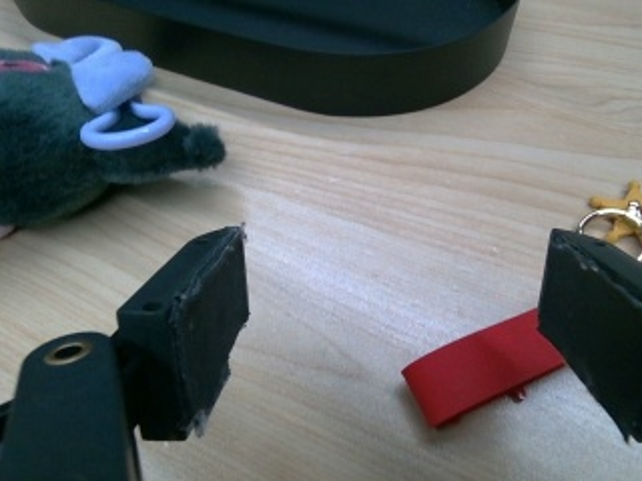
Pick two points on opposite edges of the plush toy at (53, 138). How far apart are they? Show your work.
Physical span ~ 5.8 cm
Edge pixels: (21, 50), (79, 209)
Span in the image = sqrt((79 - 21)**2 + (209 - 50)**2) = 169 px
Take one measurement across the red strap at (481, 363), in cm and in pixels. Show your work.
Physical span ~ 1.7 cm
Edge pixels: (469, 334), (496, 397)
Span in the image = sqrt((496 - 469)**2 + (397 - 334)**2) = 69 px
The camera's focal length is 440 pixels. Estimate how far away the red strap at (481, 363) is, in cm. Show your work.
Distance from the camera = focal length * physical span / span in the image = 440 * 1.7 / 69 = 10.8 cm
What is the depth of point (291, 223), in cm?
15.6
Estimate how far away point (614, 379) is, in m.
0.073
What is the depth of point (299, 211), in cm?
16.0
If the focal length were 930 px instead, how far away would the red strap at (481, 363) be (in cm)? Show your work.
Distance from the camera = focal length * physical span / span in the image = 930 * 1.7 / 69 = 22.9 cm
